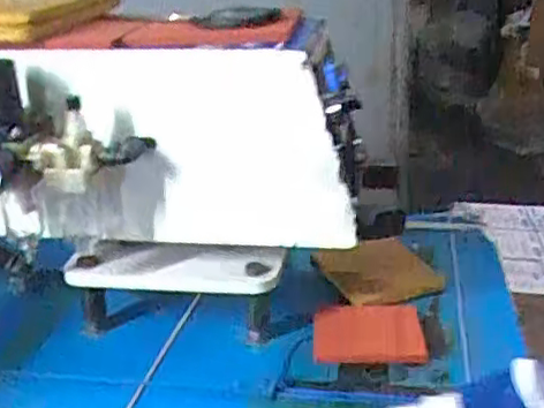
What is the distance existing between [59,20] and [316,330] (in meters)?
0.329

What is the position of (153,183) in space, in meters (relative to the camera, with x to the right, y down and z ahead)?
(-0.096, -0.016, 0.581)

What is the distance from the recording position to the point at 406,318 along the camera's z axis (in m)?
0.653

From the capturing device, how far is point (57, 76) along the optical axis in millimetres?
569

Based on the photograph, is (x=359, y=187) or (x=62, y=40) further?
(x=359, y=187)

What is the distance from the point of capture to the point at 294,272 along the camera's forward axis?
2.048ft

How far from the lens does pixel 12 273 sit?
0.711m

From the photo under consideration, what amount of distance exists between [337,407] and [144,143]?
24.9 centimetres

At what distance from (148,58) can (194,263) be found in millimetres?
179

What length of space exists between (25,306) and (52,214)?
0.117 m

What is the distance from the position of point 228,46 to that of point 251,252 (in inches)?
6.88

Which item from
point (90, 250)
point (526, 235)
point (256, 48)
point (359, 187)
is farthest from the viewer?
point (526, 235)

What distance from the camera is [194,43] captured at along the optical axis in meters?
0.540

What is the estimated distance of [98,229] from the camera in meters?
0.598

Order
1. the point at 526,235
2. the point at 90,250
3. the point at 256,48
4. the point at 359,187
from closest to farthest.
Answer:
the point at 256,48
the point at 90,250
the point at 359,187
the point at 526,235

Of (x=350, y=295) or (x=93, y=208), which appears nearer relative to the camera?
(x=93, y=208)

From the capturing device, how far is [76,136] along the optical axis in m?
0.538

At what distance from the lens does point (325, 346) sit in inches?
24.13

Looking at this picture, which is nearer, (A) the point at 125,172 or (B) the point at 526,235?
(A) the point at 125,172

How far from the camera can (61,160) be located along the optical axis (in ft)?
1.753

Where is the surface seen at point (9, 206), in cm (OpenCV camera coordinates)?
(-21.2, 0.2, 57.9)

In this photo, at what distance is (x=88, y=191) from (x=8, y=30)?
0.136m

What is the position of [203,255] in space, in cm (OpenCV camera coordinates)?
(-5.9, 4.4, 61.6)
